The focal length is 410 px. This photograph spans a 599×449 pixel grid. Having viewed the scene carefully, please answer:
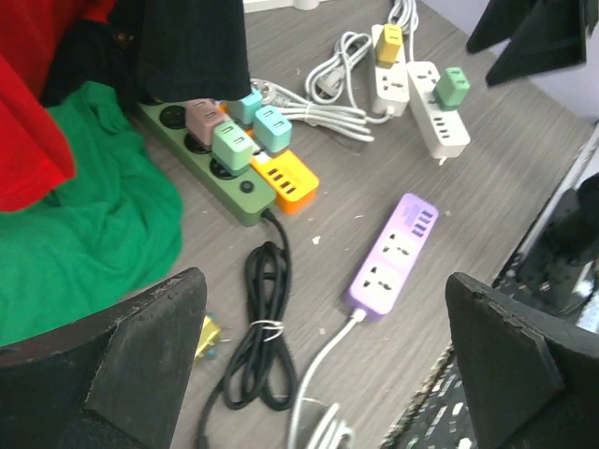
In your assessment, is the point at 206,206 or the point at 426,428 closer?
the point at 426,428

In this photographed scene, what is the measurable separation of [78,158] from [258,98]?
0.647ft

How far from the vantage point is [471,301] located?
11.6cm

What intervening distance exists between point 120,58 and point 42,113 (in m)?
0.178

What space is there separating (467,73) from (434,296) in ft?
1.330

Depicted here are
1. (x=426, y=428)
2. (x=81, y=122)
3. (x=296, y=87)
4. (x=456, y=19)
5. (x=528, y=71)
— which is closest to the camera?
(x=528, y=71)

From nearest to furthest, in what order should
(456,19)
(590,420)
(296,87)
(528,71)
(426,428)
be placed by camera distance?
(590,420) < (528,71) < (426,428) < (296,87) < (456,19)

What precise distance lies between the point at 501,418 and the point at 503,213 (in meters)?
0.499

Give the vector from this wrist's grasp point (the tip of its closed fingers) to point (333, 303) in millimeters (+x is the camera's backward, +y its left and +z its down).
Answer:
(-294, -29, 68)

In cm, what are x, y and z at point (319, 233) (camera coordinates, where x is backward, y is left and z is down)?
(-47.9, -2.4, 1.0)

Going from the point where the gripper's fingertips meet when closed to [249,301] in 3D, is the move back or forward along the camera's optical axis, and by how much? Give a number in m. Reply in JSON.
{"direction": "forward", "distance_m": 0.270}

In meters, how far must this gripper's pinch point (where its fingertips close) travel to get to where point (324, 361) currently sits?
0.293

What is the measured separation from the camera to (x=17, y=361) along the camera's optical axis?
0.215 ft

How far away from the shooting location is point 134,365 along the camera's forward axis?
0.319ft

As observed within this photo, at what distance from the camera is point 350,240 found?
480mm

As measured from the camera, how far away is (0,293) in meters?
0.362

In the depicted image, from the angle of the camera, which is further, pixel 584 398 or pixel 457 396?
pixel 457 396

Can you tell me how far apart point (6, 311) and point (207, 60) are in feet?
0.882

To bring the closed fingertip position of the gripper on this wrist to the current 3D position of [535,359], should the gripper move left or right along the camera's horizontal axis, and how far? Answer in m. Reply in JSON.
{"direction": "right", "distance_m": 0.039}

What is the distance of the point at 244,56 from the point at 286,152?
0.156m

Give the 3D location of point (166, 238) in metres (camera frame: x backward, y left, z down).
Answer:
(-0.419, 0.134, 0.014)

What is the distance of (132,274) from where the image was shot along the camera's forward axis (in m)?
0.394

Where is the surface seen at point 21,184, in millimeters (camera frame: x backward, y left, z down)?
(-310, 203, -29)

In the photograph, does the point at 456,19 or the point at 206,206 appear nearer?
the point at 206,206

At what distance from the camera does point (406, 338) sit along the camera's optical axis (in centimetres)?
43.7

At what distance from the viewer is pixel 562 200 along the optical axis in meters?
0.558

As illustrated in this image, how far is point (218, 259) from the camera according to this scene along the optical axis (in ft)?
1.462
